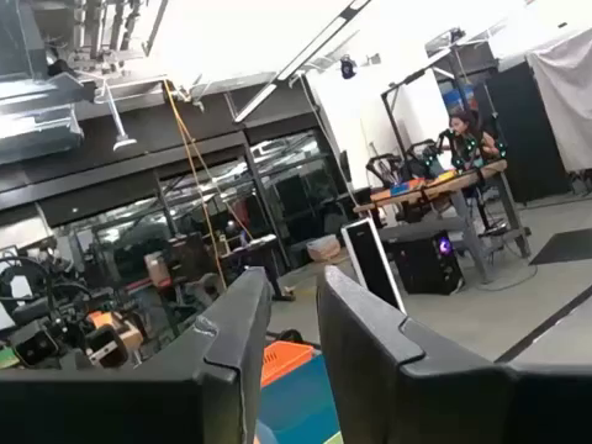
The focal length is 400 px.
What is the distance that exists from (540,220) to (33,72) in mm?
4968

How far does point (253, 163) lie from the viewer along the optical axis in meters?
5.112

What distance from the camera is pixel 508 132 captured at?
4853mm

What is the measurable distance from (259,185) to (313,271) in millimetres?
1283

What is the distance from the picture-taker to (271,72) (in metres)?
4.939

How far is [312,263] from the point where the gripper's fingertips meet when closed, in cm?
529.6

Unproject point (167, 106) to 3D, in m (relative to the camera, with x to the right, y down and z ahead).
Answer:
(-1.558, -1.392, 4.706)

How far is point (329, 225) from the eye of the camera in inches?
214.56

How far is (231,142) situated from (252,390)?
16.798 ft

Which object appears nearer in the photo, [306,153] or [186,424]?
[186,424]

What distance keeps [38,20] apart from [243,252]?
2.847 metres

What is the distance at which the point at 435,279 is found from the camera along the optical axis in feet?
10.989

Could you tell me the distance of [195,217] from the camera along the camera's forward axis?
181.95 inches

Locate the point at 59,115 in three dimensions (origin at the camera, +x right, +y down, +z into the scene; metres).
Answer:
(-2.220, -1.004, 3.561)

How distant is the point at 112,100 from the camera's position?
12.822ft

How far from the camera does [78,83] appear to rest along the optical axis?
10.500 ft

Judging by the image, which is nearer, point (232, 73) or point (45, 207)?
point (45, 207)

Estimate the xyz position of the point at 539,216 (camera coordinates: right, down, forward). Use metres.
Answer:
(2.632, -0.062, 4.586)

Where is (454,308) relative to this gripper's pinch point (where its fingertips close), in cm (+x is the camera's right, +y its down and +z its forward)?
(112.3, 60.3, 286.9)

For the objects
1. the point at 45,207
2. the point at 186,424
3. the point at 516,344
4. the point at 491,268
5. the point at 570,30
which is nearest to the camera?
the point at 186,424

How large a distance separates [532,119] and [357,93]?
1.945 metres

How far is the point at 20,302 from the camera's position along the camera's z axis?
0.556 meters

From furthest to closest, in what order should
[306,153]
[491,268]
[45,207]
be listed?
[306,153], [45,207], [491,268]

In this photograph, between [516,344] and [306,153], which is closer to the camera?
[516,344]

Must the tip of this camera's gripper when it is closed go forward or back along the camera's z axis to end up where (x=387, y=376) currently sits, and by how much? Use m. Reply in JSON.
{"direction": "back", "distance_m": 0.044}

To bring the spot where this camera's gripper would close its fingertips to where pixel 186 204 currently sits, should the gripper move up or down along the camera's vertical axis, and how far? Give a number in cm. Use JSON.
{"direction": "up", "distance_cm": 22.8}

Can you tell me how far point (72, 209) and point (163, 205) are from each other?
3.131 ft
